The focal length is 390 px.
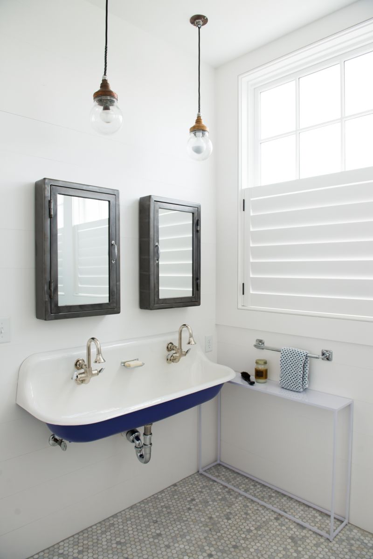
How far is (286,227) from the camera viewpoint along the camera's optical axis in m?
2.33

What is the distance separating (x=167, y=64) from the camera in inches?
93.2

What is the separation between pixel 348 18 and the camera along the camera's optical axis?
204cm

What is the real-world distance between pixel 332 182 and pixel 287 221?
0.33 metres

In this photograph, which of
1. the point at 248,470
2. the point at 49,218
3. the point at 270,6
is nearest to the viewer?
the point at 49,218

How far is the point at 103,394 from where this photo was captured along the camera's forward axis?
77.9 inches

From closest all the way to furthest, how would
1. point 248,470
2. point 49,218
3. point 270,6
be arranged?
point 49,218 < point 270,6 < point 248,470

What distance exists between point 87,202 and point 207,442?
1807mm

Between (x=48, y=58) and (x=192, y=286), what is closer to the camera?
(x=48, y=58)

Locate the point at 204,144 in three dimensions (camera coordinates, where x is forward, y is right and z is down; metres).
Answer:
(1.88, 0.09, -0.66)

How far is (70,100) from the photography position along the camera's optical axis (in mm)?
1913

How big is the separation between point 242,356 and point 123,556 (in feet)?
4.23

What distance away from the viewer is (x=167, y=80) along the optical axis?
93.3 inches

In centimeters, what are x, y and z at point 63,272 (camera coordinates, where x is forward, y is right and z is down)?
(179, -57, -3)

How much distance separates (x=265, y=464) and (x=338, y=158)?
1908mm

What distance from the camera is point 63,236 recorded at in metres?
1.78

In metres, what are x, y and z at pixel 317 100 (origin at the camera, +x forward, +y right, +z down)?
(2.29, 0.78, -1.07)

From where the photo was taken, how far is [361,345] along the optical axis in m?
2.01

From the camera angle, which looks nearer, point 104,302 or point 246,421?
point 104,302

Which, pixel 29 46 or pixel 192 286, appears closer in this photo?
pixel 29 46

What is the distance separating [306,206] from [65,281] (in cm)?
140

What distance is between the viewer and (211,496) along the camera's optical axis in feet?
7.59

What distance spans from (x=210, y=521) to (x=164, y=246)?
153 cm
